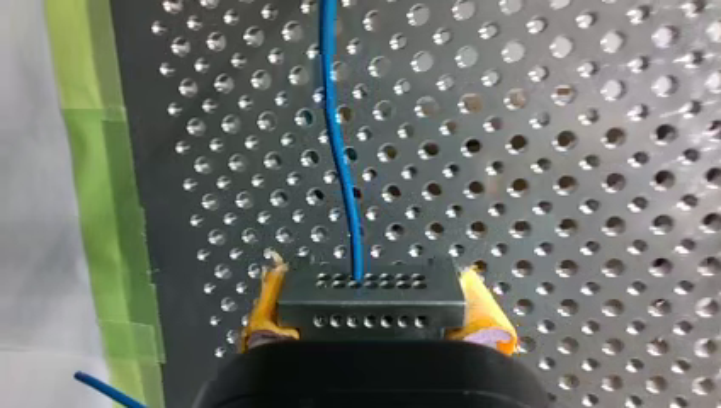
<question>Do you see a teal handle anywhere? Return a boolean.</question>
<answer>false</answer>
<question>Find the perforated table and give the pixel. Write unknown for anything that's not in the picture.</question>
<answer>(553, 170)</answer>
